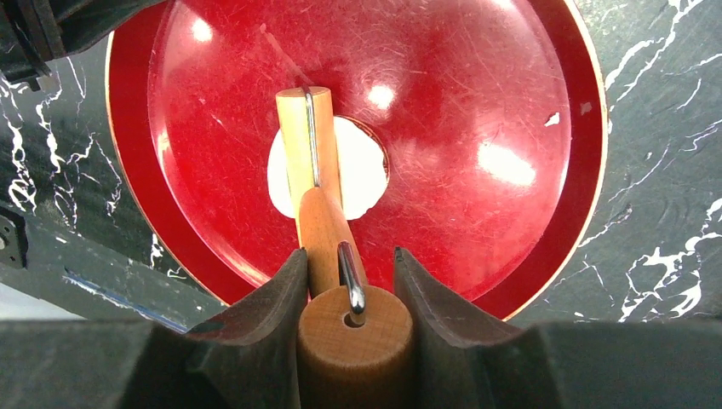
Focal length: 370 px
is point (492, 204) closer than 34cm to the camera
yep
is point (64, 181) closer than 50cm to the camera
yep
is point (601, 217) closer than 10cm to the camera
nope
is point (526, 177) closer than 9.3cm to the camera
nope
is point (412, 275) closer than 30cm to the camera
yep
is point (147, 172) closer than 40cm to the camera
yep
